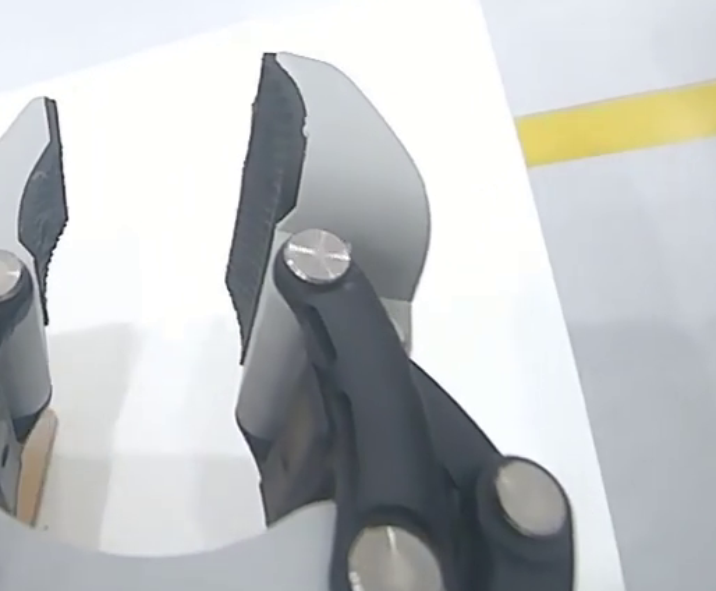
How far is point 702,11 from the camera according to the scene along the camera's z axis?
1.19 m

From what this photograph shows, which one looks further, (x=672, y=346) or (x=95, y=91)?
(x=672, y=346)

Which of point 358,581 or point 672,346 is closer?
point 358,581

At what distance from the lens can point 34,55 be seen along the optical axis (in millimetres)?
1650

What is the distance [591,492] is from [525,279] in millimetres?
102

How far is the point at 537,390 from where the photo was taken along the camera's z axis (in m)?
0.36

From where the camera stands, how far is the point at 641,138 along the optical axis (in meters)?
1.12

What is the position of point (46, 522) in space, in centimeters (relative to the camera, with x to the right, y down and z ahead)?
(-18.2, 13.7, 39.8)

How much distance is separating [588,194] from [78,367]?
2.830 ft

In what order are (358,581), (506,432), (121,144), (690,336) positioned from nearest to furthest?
(358,581) → (506,432) → (121,144) → (690,336)

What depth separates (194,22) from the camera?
1.54 meters

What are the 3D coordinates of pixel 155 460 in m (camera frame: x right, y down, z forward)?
(-0.118, 0.097, 0.400)

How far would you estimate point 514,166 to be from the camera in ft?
1.38

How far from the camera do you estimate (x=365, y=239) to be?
0.317 feet

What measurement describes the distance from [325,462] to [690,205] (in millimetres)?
1092

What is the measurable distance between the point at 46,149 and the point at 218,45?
1.615 ft

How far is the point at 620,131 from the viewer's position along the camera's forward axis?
1.13 meters

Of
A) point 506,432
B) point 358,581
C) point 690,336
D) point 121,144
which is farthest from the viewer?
point 690,336

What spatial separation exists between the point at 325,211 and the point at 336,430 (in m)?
0.03

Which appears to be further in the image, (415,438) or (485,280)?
(485,280)

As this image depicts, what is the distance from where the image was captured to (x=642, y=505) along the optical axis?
923 mm

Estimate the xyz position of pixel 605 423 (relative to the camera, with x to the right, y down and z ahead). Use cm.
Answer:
(28.6, 14.7, 96.7)

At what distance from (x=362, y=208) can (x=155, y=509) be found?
1.106 ft
